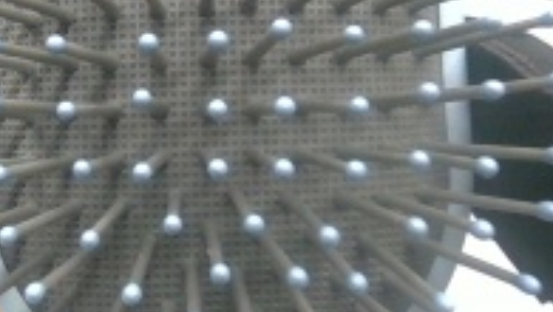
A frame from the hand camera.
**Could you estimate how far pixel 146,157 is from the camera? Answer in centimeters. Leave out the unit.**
8

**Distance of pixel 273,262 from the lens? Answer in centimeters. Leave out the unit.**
8

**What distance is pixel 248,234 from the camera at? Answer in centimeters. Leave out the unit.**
9

